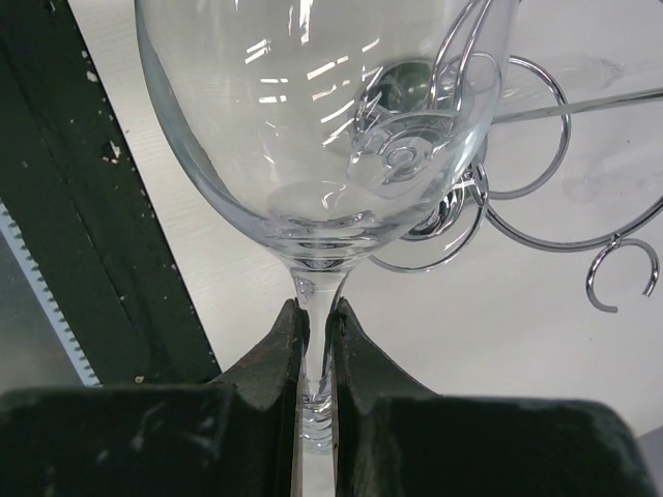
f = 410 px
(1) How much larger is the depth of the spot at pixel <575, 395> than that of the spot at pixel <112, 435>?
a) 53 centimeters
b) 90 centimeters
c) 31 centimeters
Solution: a) 53 centimeters
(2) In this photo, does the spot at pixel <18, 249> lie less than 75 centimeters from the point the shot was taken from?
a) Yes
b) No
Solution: a) Yes
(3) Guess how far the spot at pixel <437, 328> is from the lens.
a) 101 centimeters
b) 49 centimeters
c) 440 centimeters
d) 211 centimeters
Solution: b) 49 centimeters
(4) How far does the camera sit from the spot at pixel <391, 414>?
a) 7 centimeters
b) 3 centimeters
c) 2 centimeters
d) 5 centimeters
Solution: b) 3 centimeters
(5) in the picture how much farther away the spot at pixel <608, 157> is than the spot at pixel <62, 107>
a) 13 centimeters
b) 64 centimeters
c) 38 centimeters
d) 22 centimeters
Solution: a) 13 centimeters
